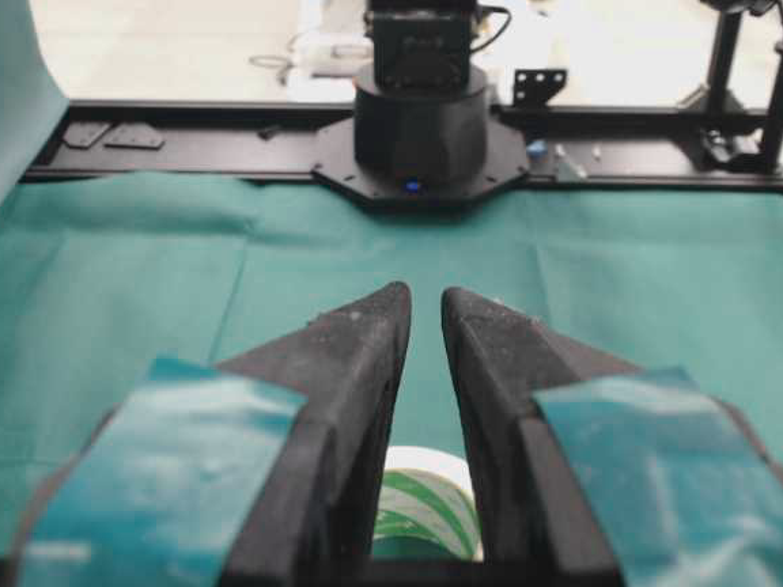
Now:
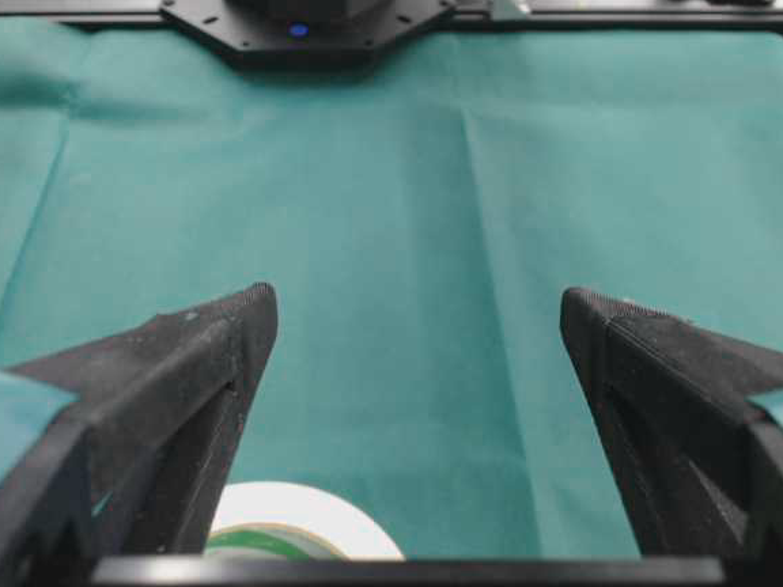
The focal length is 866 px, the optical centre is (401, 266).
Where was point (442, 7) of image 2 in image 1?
[519, 172]
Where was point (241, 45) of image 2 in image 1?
[372, 195]
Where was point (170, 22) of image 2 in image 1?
[318, 180]
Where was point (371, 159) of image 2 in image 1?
[467, 275]
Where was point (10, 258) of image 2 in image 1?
[213, 331]
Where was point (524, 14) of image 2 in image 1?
[582, 178]
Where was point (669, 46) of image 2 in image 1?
[695, 203]
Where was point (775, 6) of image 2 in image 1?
[782, 175]
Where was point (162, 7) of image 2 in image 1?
[313, 169]
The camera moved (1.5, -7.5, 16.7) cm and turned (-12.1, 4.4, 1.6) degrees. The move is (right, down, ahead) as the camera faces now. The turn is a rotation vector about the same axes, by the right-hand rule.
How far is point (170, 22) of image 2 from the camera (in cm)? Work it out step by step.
In image 1: (318, 180)
Lens distortion: small
Without the rotation = (318, 180) rotated by (12.1, -4.4, -1.6) degrees = (240, -10)
Disparity in x = 240 - 170 = 70 px
Pixels from centre = 240 - 401 = -161 px
Depth = (focal length * move right - pixels from centre * move ahead) / disparity = (866 * 1.5 - (-161) * 16.7) / 70 = (1299 - (-2688.7)) / 70 = 3987.7 / 70 = 57.0 cm
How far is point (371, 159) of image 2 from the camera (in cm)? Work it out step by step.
In image 1: (467, 275)
Lens distortion: small
Without the rotation = (467, 275) rotated by (12.1, -4.4, -1.6) degrees = (398, 89)
Disparity in y = 89 - 159 = -70 px
Pixels from centre = 89 - 266 = -177 px
Depth = (focal length * move down - pixels from centre * move ahead) / disparity = (866 * (-7.5) - (-177) * 16.7) / (-70) = (-6495 - (-2955.9)) / (-70) = -3539.1 / (-70) = 50.6 cm
